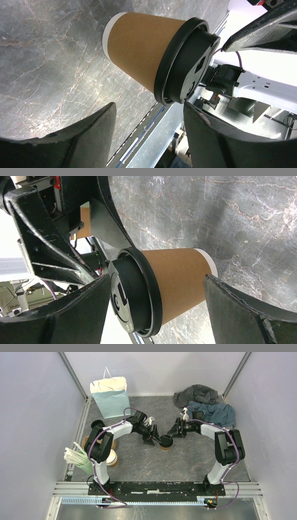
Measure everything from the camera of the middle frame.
camera-to-coffee @ 175,282 distance: 171 mm
viewer distance to the surface at 203,222: 210 mm
distance the surface at 155,180 to the surface at 203,222: 115 mm
the surface at 46,193 distance to camera: 192 mm
the surface at 68,231 depth estimate: 226 mm
depth to the surface at 155,180: 278 mm
the surface at 63,245 depth: 181 mm
